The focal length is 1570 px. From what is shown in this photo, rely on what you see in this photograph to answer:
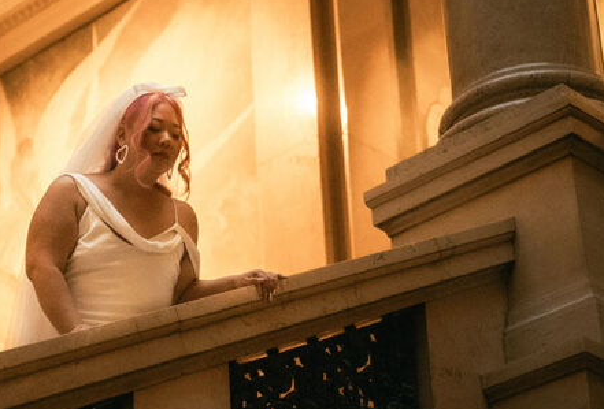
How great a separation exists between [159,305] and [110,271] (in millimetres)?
205

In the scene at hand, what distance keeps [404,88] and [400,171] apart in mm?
6609

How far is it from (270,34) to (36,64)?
3361mm

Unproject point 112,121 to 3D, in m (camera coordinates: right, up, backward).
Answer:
(-0.66, 0.29, -5.49)

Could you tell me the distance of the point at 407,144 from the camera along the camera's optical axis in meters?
12.7

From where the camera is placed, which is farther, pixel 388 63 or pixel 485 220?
pixel 388 63

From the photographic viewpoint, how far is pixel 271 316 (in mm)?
4776

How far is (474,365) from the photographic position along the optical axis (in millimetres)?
5374

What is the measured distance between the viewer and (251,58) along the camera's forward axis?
42.4 feet

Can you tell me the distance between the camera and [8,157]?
14.9 metres

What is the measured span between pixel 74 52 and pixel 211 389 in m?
10.5

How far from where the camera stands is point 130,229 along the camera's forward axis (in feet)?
17.4

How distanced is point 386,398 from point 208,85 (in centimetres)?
836

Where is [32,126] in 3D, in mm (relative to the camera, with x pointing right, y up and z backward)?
(-2564, 747, -14816)

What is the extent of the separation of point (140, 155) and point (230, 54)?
792cm

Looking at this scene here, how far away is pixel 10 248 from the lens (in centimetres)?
1461

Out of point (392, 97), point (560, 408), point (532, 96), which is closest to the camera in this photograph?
point (560, 408)

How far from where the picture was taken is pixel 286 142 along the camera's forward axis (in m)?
12.2

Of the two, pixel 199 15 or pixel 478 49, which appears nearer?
pixel 478 49

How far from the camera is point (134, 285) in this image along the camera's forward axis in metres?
5.28

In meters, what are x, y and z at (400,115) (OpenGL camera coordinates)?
(0.78, 0.71, -12.74)

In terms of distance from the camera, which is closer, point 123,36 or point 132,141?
point 132,141

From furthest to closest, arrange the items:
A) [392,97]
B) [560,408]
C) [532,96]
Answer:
[392,97] → [532,96] → [560,408]
